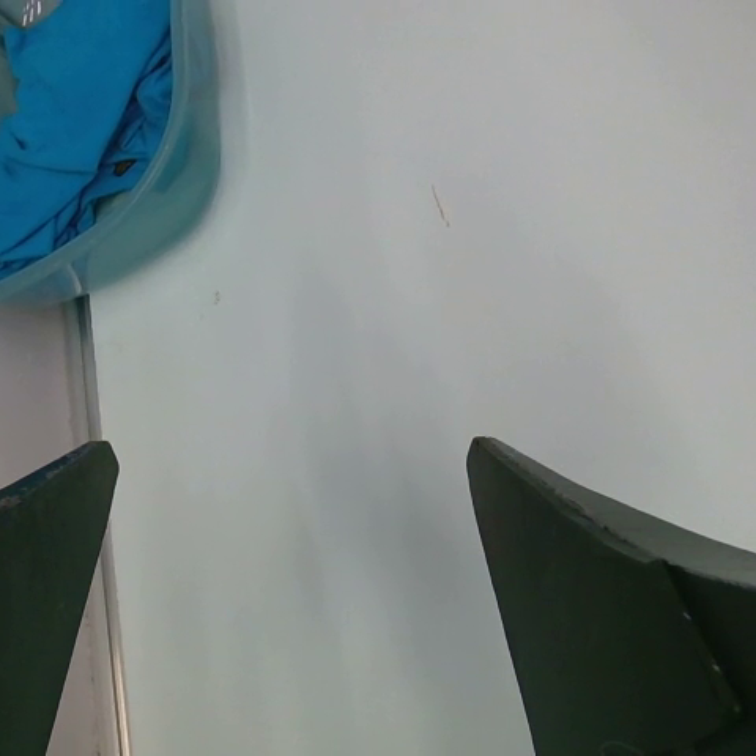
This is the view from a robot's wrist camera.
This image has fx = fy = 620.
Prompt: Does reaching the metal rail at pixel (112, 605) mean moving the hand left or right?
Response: Left

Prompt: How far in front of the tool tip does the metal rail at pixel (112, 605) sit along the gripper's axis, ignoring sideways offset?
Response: 5.1 cm

